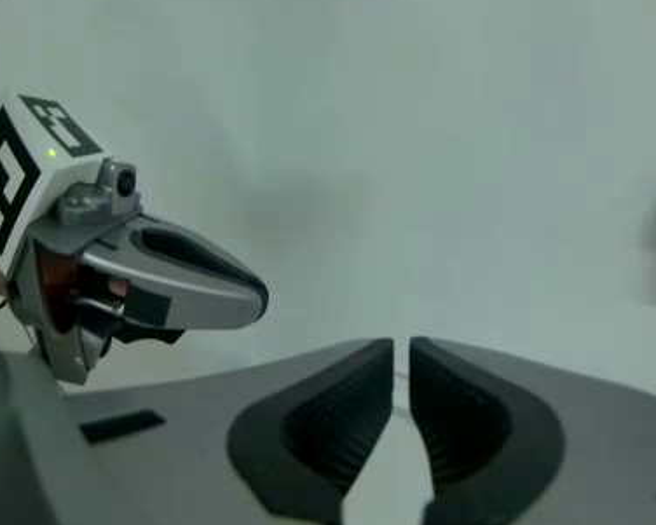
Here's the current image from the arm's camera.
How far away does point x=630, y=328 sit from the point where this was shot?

28.1 cm.

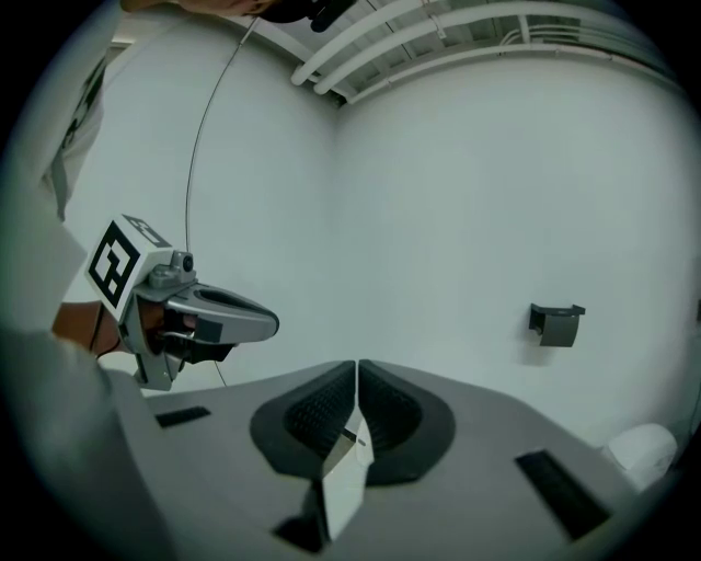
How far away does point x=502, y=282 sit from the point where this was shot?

50.1 cm.

